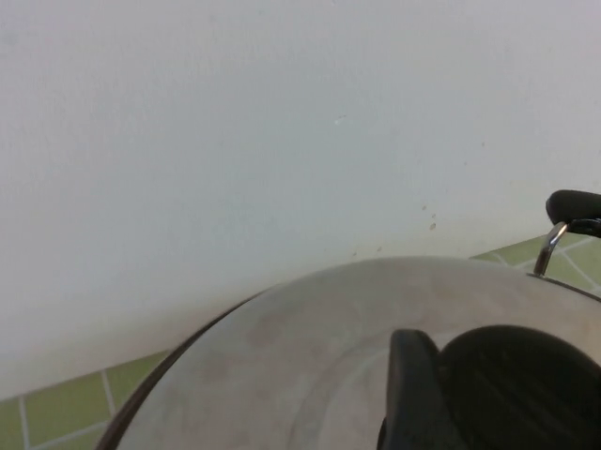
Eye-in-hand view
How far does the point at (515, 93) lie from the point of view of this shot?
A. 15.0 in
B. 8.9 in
A.
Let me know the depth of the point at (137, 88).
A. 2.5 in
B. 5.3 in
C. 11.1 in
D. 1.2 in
C.
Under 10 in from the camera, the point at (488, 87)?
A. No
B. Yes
A.
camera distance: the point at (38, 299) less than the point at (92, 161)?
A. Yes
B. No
B.
